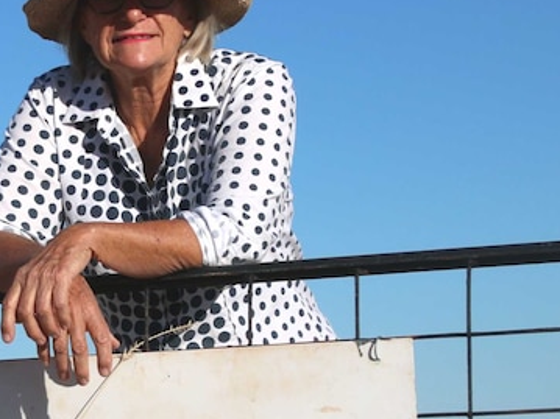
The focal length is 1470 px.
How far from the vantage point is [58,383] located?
2748 millimetres

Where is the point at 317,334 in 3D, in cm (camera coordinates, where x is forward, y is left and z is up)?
(342, -9, -29)

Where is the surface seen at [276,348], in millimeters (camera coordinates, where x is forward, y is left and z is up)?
(2684, 6, -252)

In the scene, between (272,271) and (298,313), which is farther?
(298,313)

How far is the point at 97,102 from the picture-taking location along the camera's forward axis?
3.37 meters

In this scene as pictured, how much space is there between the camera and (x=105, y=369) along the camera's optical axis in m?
2.61

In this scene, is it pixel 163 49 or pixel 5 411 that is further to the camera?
pixel 163 49

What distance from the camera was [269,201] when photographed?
9.92 ft

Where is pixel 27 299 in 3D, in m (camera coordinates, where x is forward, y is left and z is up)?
(2.61, 0.45, -0.16)

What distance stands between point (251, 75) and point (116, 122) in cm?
35

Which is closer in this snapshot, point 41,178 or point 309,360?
point 309,360

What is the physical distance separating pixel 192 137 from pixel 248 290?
425mm

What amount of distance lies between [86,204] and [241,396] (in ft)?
2.80

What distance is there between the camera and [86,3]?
11.1 feet

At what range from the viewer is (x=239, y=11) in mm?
3445

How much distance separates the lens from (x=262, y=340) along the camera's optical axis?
3.24m

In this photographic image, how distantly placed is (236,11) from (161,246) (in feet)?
2.83

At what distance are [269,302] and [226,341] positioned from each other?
0.42ft

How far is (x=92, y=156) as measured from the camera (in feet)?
11.1

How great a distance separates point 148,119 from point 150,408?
35.3 inches

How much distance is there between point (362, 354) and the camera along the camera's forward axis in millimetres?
2684
